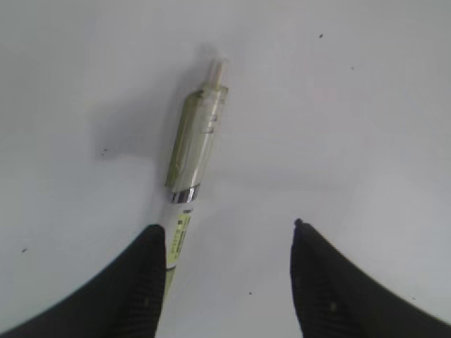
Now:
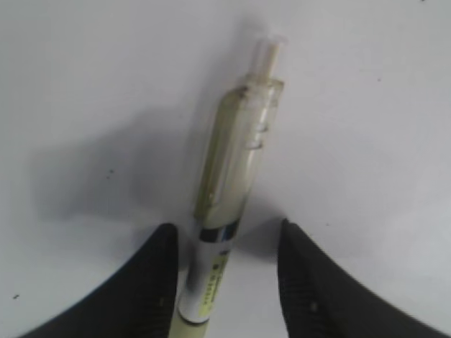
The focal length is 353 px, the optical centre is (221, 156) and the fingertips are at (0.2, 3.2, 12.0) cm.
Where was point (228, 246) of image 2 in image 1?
[191, 206]
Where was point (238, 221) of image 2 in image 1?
[199, 184]
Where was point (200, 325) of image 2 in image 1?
[169, 270]
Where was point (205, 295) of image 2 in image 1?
[172, 246]
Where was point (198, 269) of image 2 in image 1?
[165, 223]
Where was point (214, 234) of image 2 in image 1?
[180, 196]
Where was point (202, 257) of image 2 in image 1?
[170, 214]
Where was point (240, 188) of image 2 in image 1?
[199, 161]
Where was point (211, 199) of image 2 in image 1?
[178, 170]
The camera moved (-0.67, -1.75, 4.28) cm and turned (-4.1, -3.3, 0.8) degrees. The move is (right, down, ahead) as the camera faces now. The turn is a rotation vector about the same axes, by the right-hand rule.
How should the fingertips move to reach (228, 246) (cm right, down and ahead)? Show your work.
Match in image 1: (191, 206)
Lens distortion: small
Corrected for the turn = (191, 206) rotated by (4.1, 3.3, -0.8) degrees = (212, 181)
Disparity in y = 181 − 246 = -65 px
Pixels from centre = 181 − 156 = 25 px
Depth = (focal length × move down − pixels from centre × move ahead) ÷ disparity = (353 × (-1.75) − 25 × 4.28) ÷ (-65) = (-617.75 − 107) ÷ (-65) = -724.75 ÷ (-65) = 11.2 cm
Right of the camera = (x − centre x) × depth ÷ focal length = (228 − 221) × 11.2 ÷ 353 = 0.2 cm
Down from the camera = (y − centre y) × depth ÷ focal length = (246 − 156) × 11.2 ÷ 353 = 2.9 cm
From the fingertips = (right, down, depth) − fingertips = (0.2, 2.9, 11.2) − (0.2, 3.2, 12.0) = (0.0, -0.3, -0.8) cm
Between the fingers? yes
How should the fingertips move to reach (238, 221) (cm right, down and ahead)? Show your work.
Match in image 1: (199, 184)
Lens distortion: small
Corrected for the turn = (199, 184) rotated by (4.1, 3.3, -0.8) degrees = (220, 159)
Disparity in y = 159 − 221 = -62 px
Pixels from centre = 159 − 156 = 3 px
Depth = (focal length × move down − pixels from centre × move ahead) ÷ disparity = (353 × (-1.75) − 3 × 4.28) ÷ (-62) = (-617.75 − 12.84) ÷ (-62) = -630.59 ÷ (-62) = 10.2 cm
Right of the camera = (x − centre x) × depth ÷ focal length = (238 − 221) × 10.2 ÷ 353 = 0.5 cm
Down from the camera = (y − centre y) × depth ÷ focal length = (221 − 156) × 10.2 ÷ 353 = 1.9 cm
From the fingertips = (right, down, depth) − fingertips = (0.5, 1.9, 10.2) − (0.2, 3.2, 12.0) = (0.3, -1.3, -1.8) cm
Between the fingers? no
